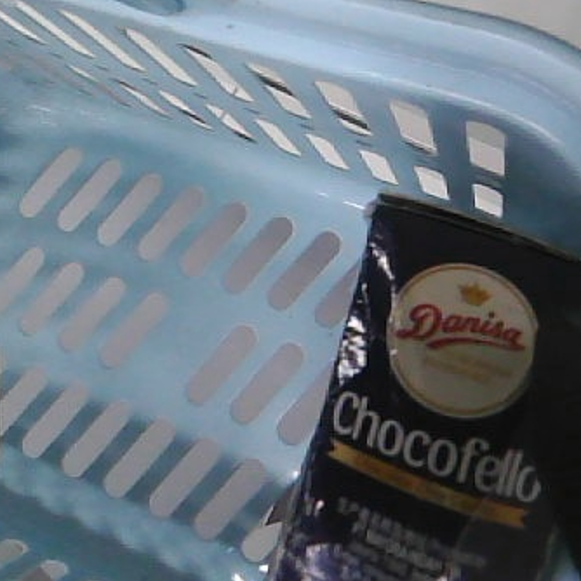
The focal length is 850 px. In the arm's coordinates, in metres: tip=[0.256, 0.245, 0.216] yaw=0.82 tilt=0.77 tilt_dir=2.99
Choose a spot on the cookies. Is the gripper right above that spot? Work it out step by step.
Cookies: at (453, 453)
Going straight down, the gripper lands at: (374, 380)
Gap right in the picture ≈ 0.013 m
Gap up in the picture ≈ -0.012 m
Picture right, in the arm's axes = (cos(yaw), sin(yaw)) = (cos(0.82), sin(0.82)) = (0.682, 0.731)
Picture up, in the arm's axes = (-sin(yaw), cos(yaw)) = (-0.731, 0.682)
Move = gap right × picture right + gap up × picture up = 0.013 × (0.682, 0.731) + (-0.012) × (-0.731, 0.682) = (0.018, 0.001) m
New position = tip + move = (0.256, 0.245) + (0.018, 0.001) = (0.274, 0.246) m
Distance to move = √(0.018² + 0.001²) = 0.018 m
Lined up (within 0.02 m)? 0.018 < 0.02, so yes
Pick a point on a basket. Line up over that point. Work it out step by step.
Basket: at (138, 261)
Going straight down, the gripper lands at: (374, 380)
Gap right in the picture ≈ -0.149 m
Gap up in the picture ≈ 0.045 m
Picture right, in the arm's axes = (cos(yaw), sin(yaw)) = (cos(0.82), sin(0.82)) = (0.682, 0.731)
Picture up, in the arm's axes = (-sin(yaw), cos(yaw)) = (-0.731, 0.682)
Move = gap right × picture right + gap up × picture up = -0.149 × (0.682, 0.731) + 0.045 × (-0.731, 0.682) = (-0.135, -0.078) m
New position = tip + move = (0.256, 0.245) + (-0.135, -0.078) = (0.121, 0.167) m
Distance to move = √((-0.135)² + (-0.078)²) = 0.156 m
Lined up before moving (within 0.02 m)? 0.156 ≥ 0.02, so no
